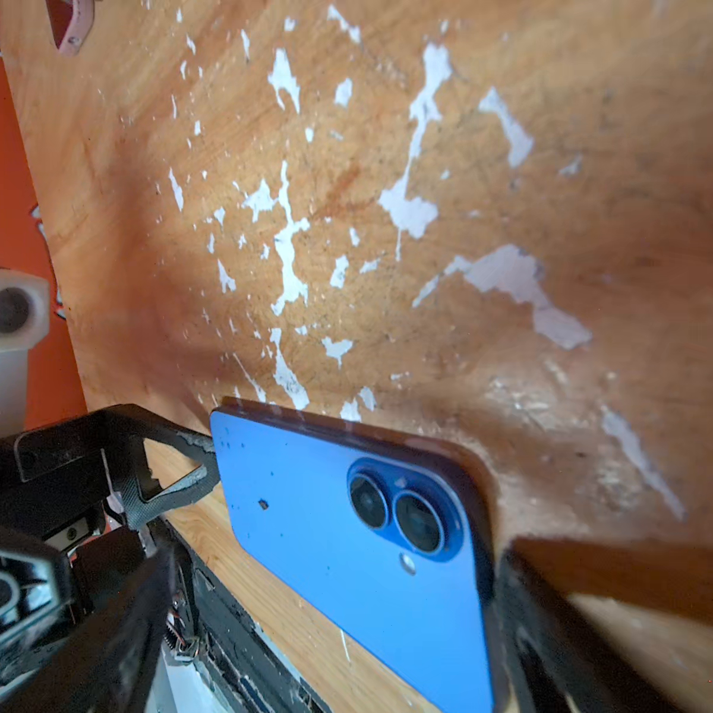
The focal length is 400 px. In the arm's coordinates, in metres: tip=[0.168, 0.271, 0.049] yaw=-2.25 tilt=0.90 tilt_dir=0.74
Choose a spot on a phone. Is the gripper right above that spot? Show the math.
Phone: at (359, 516)
Where the gripper would land: (398, 522)
Gap right in the picture ≈ -0.014 m
Gap up in the picture ≈ -0.008 m
Picture right, in the arm's axes = (cos(yaw), sin(yaw)) = (cos(-2.25), sin(-2.25)) = (-0.628, -0.778)
Picture up, in the arm's axes = (-sin(yaw), cos(yaw)) = (0.778, -0.628)
Move = gap right · picture right + gap up · picture up = -0.014 · (-0.628, -0.778) + (-0.008) · (0.778, -0.628) = (0.003, 0.016) m
Target = tip + move = (0.168, 0.271) + (0.003, 0.016) = (0.171, 0.287) m
Distance to move = √(0.003² + 0.016²) = 0.016 m
Lined up (within 0.02 m)? 0.016 < 0.02, so yes
